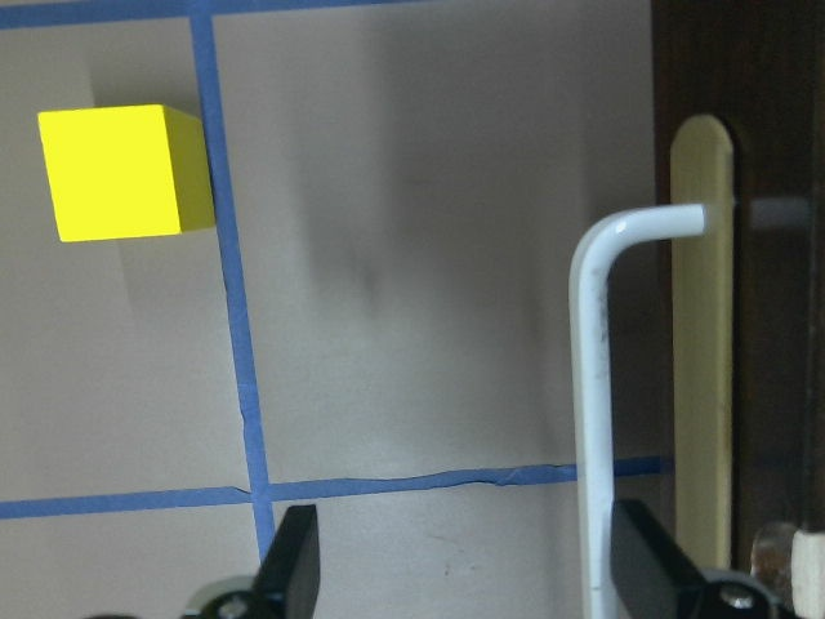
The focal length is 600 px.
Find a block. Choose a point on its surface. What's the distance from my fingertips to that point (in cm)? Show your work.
Where the fingertips would meet: pixel (462, 526), depth ≈ 16.0 cm
Block: pixel (126, 168), depth ≈ 23.9 cm
Ahead = object depth - fingertip depth = 23.9 - 16.0 = 7.9 cm
Right of the fingertips ≈ -12.8 cm
Down from the fingertips ≈ -11.5 cm
Total distance = √(ahead² + right² + down²) = √(7.9² + (-12.8)² + (-11.5)²) = 18.9 cm
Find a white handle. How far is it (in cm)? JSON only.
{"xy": [620, 231], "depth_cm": 14.5}
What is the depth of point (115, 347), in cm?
30.2
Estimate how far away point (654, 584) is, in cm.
12.2
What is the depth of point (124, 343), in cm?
30.2
